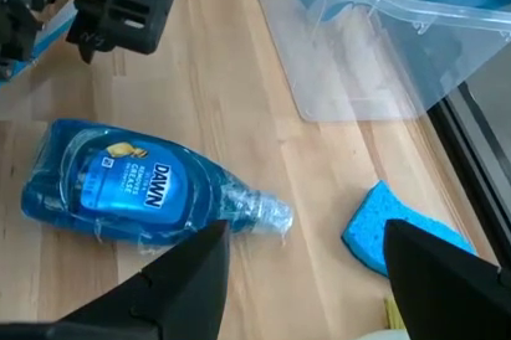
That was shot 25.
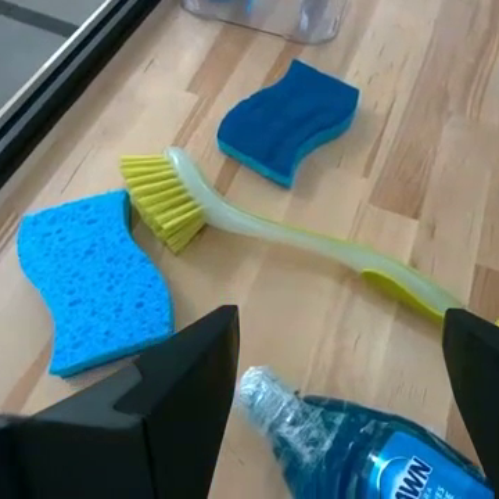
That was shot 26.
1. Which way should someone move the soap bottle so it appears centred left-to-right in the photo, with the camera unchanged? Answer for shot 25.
Right
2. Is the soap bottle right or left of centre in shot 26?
Right
